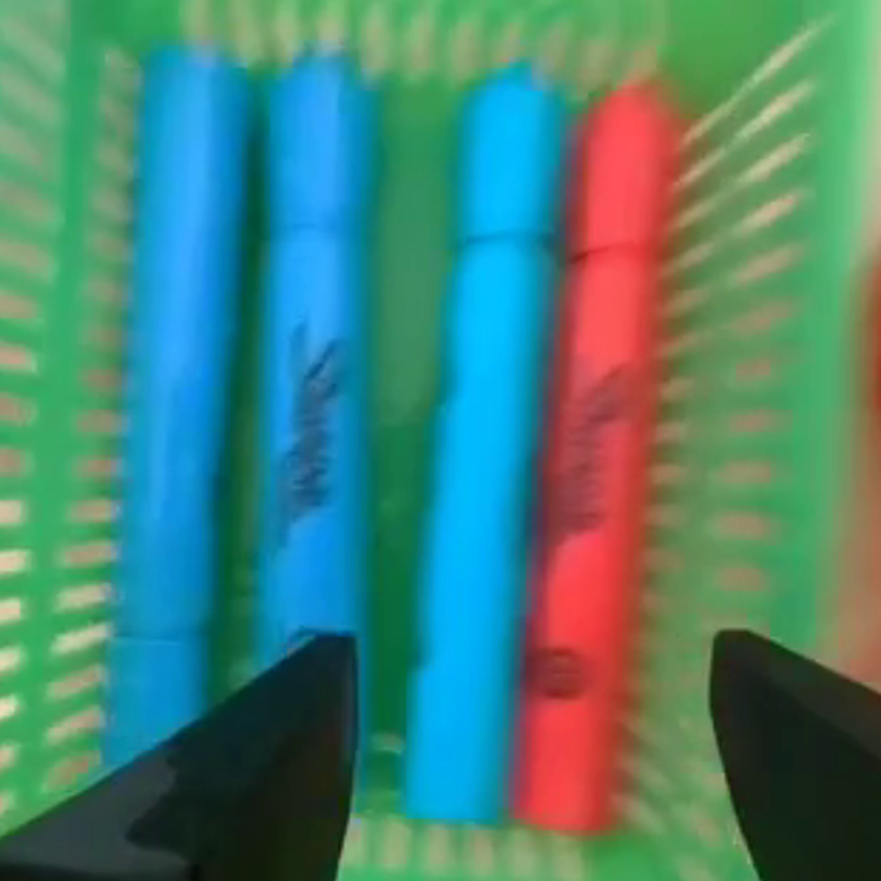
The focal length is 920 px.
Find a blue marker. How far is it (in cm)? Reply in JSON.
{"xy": [512, 157], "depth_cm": 14.0}
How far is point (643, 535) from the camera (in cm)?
14.4
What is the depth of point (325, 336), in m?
0.143
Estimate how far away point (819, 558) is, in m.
0.105
